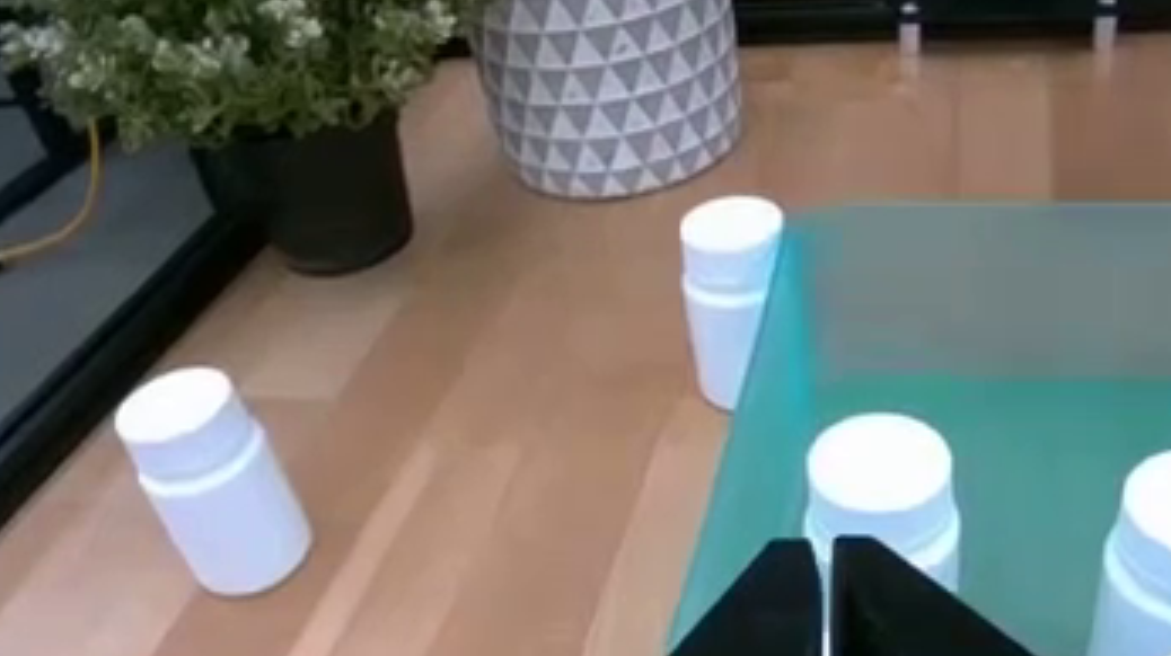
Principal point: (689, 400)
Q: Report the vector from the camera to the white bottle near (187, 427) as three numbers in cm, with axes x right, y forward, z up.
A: [-15.4, 33.4, -0.9]
